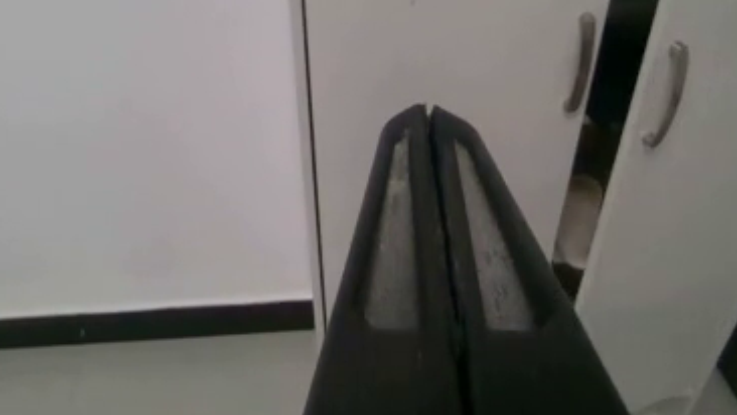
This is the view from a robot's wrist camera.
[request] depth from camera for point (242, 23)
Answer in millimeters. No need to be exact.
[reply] 720 mm
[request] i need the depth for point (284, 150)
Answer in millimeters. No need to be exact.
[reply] 835 mm
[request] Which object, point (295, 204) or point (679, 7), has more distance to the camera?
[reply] Point (295, 204)
